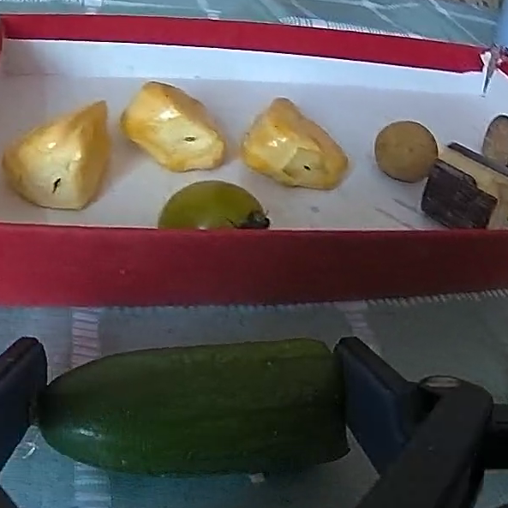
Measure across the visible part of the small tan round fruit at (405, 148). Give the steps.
Physical size ≈ 2.9 cm
Endpoints: (388, 176), (421, 124)
Size in the image = √((421 − 388)² + (176 − 124)²) = 62 px
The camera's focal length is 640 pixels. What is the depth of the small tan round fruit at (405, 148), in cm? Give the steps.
Depth = focal length × physical size / size in the image = 640 × 2.9 / 62 = 29.9 cm
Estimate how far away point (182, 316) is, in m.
0.205
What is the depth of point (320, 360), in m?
0.136
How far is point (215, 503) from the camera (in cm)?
14.7
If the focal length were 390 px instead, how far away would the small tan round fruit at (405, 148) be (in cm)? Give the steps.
Depth = focal length × physical size / size in the image = 390 × 2.9 / 62 = 18.2 cm
